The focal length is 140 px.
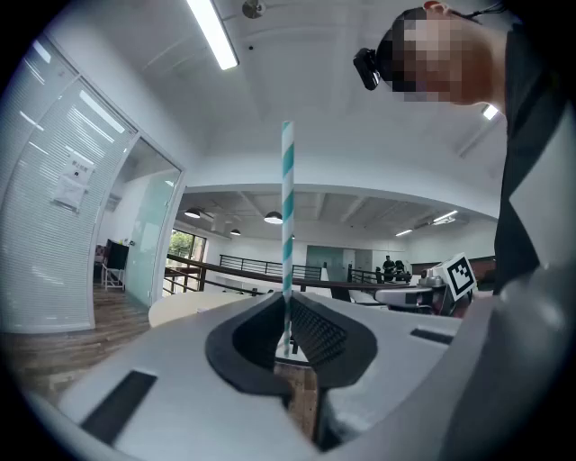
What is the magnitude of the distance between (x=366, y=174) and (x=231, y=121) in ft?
7.871

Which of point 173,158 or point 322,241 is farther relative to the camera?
point 322,241

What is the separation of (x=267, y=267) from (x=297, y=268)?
4.959 feet

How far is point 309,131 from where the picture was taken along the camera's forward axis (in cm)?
179.7

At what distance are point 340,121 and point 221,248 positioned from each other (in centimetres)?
744.7

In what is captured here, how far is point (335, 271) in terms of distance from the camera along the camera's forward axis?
6566 mm

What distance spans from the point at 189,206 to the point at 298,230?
4.969 metres

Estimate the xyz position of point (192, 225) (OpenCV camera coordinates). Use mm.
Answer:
(-3471, -91, 4361)

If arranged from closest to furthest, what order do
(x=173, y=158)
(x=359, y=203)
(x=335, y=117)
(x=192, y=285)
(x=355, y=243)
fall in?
(x=173, y=158) < (x=335, y=117) < (x=359, y=203) < (x=192, y=285) < (x=355, y=243)

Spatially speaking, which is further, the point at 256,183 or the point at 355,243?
the point at 355,243

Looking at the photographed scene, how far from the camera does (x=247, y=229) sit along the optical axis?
7.092 meters

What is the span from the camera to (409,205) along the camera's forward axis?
13.296ft

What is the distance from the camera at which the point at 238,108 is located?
173.4cm

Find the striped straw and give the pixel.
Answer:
(288, 207)

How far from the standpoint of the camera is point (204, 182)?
5.968ft

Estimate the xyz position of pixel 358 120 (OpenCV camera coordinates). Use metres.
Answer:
(1.190, -1.804, 1.755)

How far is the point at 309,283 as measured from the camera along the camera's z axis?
138.7cm

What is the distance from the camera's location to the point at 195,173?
1898 mm
